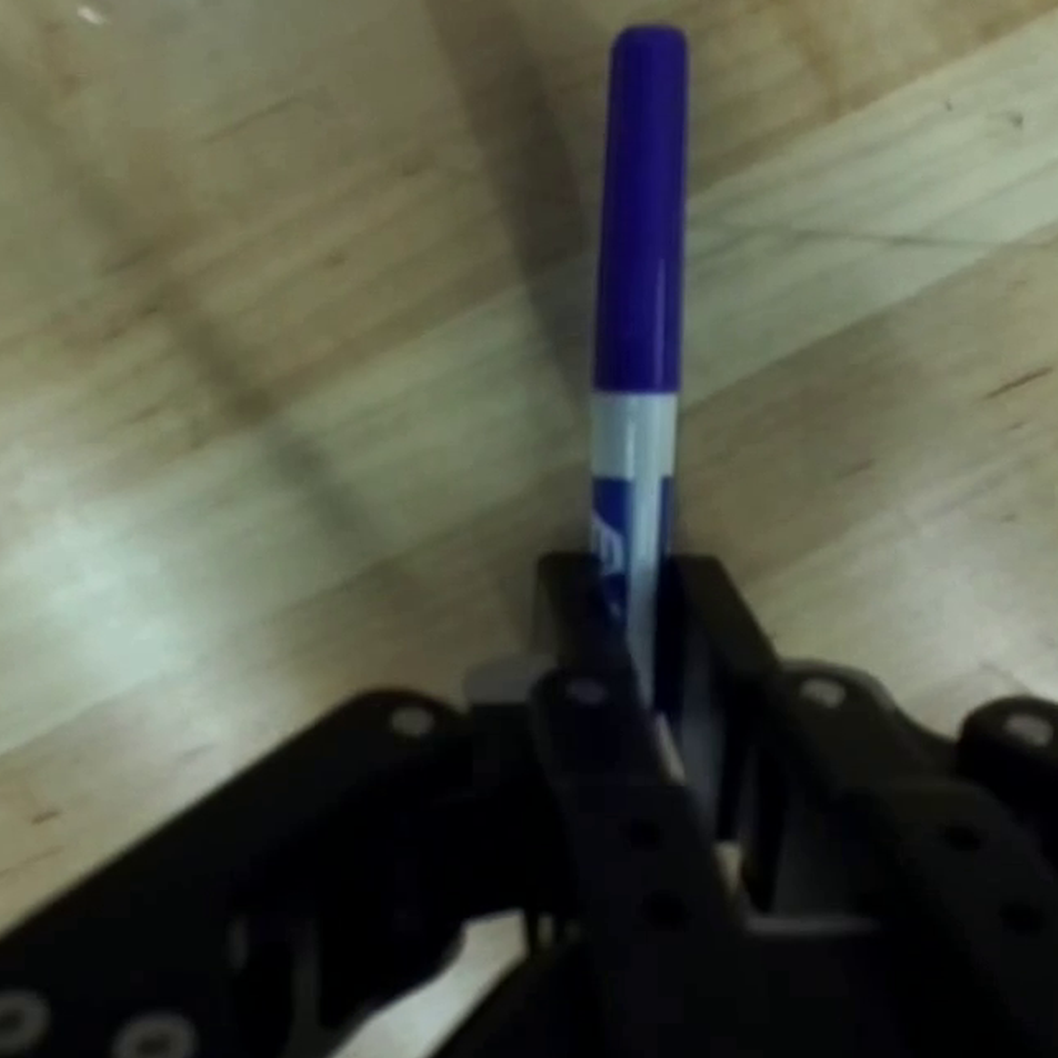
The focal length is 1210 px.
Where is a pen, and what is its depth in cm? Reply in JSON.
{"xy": [651, 58], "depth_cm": 15.1}
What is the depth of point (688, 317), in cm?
16.8
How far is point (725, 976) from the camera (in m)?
0.08
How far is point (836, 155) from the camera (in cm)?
16.7
